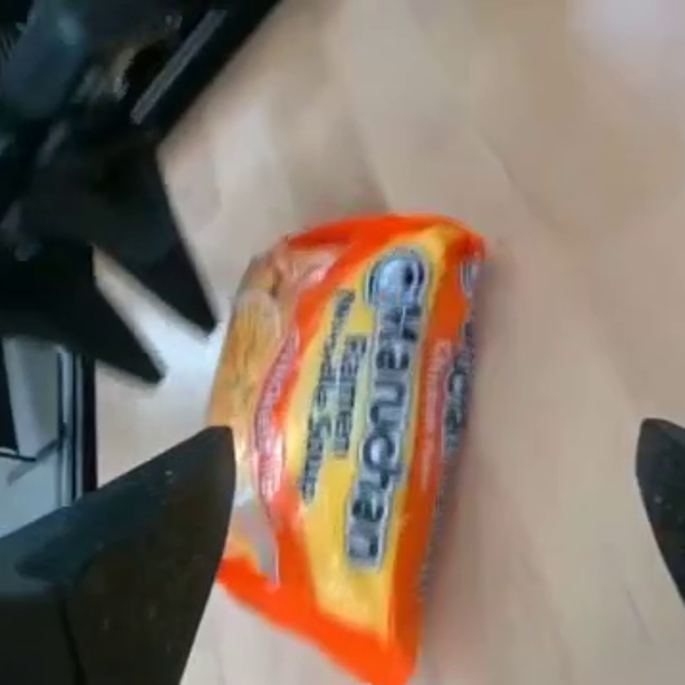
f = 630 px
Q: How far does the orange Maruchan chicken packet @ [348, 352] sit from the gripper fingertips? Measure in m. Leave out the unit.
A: 0.092
